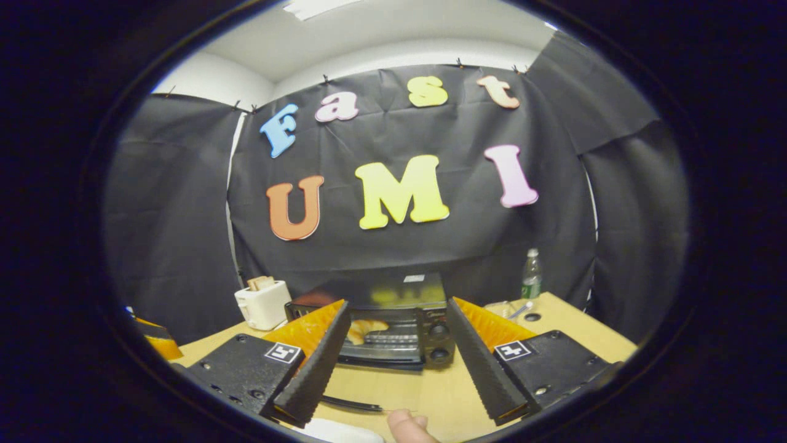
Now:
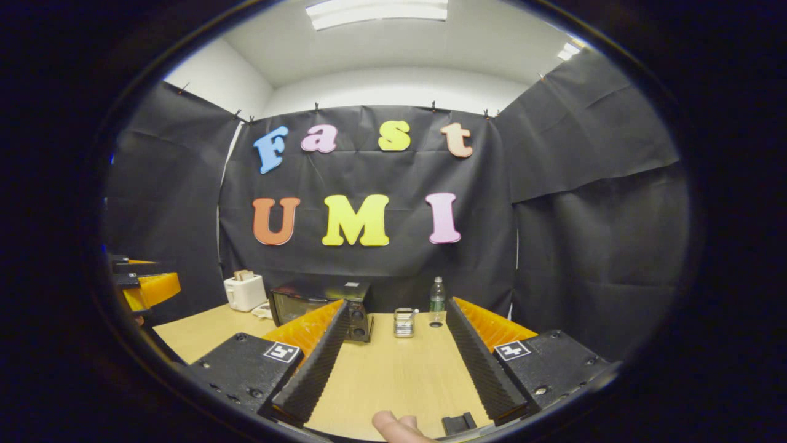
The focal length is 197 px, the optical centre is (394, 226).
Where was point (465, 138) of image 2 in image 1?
[506, 89]
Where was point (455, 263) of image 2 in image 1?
[533, 232]
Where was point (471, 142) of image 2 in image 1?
[514, 94]
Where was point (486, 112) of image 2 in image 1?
[514, 68]
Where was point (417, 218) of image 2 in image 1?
[479, 178]
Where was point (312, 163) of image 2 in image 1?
[333, 133]
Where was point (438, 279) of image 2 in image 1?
[532, 253]
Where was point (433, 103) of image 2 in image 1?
[457, 60]
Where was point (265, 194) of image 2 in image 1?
[280, 179]
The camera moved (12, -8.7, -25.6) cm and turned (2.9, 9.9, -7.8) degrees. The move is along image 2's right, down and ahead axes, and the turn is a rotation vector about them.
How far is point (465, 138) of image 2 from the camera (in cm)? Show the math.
In image 1: (506, 89)
Lens distortion: too large to triangulate
Depth ≈ 107.4 cm
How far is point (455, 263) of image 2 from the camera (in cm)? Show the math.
In image 1: (533, 232)
Lens distortion: too large to triangulate
Depth ≈ 100.0 cm
